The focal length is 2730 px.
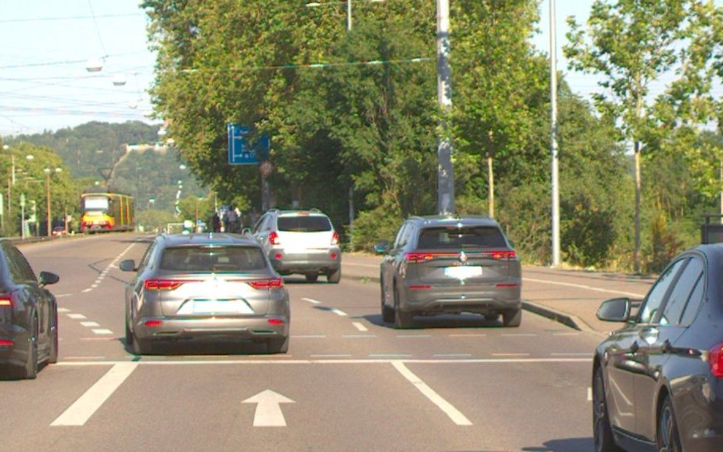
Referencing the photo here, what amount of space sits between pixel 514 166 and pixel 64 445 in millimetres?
56299

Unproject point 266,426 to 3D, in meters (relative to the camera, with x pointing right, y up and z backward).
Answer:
(-0.73, -1.52, -21.00)

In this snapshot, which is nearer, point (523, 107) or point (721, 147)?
point (721, 147)

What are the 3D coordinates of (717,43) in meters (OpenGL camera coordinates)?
(8.20, 4.16, -62.88)

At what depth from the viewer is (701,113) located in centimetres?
6274

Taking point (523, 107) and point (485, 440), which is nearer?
point (485, 440)

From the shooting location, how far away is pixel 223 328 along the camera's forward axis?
3103 cm

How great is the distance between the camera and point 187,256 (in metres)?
31.3

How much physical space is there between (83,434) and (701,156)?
1713 inches

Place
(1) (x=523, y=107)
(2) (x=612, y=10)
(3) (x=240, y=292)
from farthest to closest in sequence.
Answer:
1. (1) (x=523, y=107)
2. (2) (x=612, y=10)
3. (3) (x=240, y=292)

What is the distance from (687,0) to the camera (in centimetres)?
6216

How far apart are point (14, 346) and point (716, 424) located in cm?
1370

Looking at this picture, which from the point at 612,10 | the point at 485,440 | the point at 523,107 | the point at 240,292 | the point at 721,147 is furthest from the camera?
the point at 523,107

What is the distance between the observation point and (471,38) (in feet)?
258

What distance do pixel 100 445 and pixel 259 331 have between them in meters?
12.0

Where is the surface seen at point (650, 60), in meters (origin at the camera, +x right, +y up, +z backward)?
(6.48, 3.68, -61.25)

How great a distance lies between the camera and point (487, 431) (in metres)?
20.5

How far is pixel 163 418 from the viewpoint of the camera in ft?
71.7

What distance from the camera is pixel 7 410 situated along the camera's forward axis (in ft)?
75.8

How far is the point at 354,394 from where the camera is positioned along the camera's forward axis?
2528 centimetres

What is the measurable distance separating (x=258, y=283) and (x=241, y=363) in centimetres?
107

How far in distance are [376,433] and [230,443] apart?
142 cm
